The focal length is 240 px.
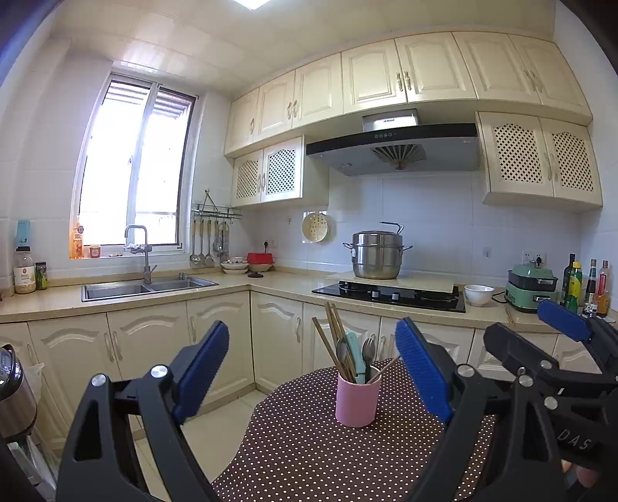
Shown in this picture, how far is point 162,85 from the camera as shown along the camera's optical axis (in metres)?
1.24

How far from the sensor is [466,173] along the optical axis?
1.15 m

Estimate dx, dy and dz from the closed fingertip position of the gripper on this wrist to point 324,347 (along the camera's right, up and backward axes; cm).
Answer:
(6.5, -40.1, -98.9)

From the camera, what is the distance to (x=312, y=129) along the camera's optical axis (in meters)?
1.35

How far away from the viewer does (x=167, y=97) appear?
1.33 metres

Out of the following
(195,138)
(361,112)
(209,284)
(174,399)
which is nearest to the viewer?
(174,399)

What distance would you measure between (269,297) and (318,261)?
0.60 meters

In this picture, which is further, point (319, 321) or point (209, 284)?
point (209, 284)

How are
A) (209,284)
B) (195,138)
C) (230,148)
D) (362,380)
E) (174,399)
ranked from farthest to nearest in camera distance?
(230,148)
(195,138)
(209,284)
(362,380)
(174,399)

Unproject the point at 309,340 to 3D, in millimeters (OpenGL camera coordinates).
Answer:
(-10, -415, -1167)

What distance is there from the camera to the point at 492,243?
108.9cm

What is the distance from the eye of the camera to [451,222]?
123.5cm

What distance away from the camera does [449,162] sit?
109.8cm

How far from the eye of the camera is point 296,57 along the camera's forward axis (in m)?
1.22

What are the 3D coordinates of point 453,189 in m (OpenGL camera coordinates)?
(0.855, 0.421, -1.208)

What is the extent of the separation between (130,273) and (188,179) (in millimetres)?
819

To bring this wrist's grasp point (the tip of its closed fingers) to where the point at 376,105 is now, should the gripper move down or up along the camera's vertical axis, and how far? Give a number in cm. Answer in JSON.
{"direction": "up", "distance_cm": 83.7}

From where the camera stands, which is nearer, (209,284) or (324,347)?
(324,347)

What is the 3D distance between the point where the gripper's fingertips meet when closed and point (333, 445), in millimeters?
349

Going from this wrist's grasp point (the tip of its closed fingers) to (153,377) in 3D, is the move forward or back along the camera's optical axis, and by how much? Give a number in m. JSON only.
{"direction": "back", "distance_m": 0.062}

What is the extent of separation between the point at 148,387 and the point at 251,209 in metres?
1.99

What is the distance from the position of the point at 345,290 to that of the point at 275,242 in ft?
3.15

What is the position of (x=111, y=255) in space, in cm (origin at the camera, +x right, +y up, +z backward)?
(-127.7, 2.5, -112.2)

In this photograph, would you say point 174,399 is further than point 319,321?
No

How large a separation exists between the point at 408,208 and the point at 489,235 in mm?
541

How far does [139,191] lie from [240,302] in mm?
1088

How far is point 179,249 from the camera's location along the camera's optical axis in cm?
158.8
